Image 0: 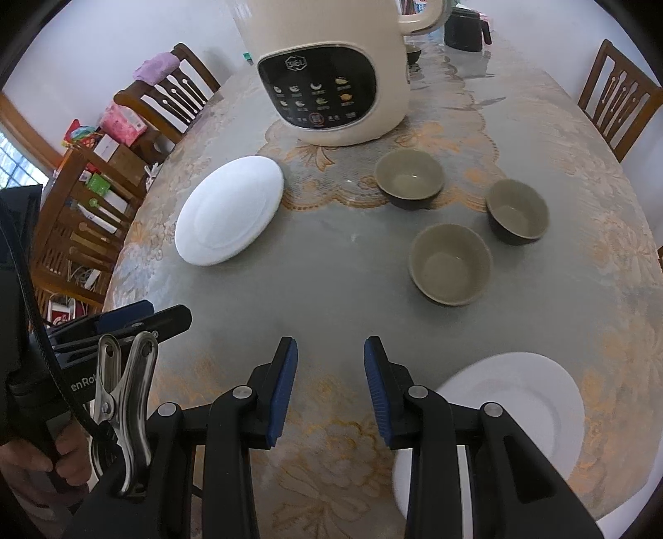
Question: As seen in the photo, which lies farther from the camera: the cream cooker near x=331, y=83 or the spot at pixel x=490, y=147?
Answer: spot at pixel x=490, y=147

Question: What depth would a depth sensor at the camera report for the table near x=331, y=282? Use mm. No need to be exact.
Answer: 207

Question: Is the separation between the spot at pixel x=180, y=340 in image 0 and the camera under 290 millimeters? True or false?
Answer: true

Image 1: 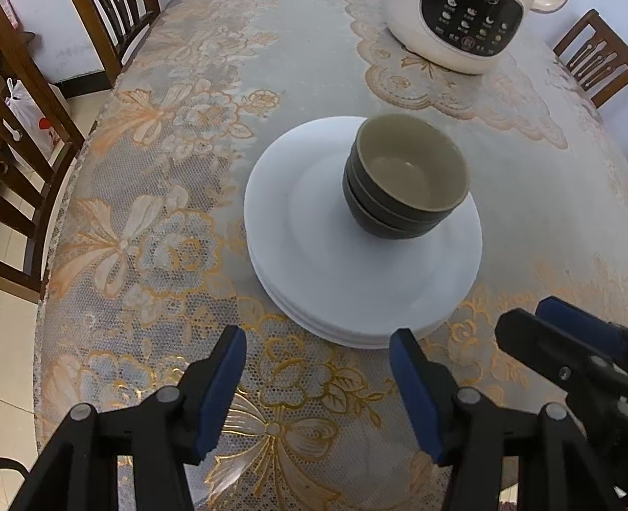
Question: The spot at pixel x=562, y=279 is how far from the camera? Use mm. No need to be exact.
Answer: 206

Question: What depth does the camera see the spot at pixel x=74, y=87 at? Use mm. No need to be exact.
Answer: 1067

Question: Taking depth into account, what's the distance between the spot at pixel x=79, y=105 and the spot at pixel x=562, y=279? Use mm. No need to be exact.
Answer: 1797

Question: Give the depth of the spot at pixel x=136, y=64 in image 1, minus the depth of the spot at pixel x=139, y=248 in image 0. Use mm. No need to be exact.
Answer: -86

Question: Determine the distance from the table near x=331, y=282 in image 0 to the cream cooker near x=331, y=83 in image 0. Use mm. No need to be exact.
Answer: 175

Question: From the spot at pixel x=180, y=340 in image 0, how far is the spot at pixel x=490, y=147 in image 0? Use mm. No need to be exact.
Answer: 397

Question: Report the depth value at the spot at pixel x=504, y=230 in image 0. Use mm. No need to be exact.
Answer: 156

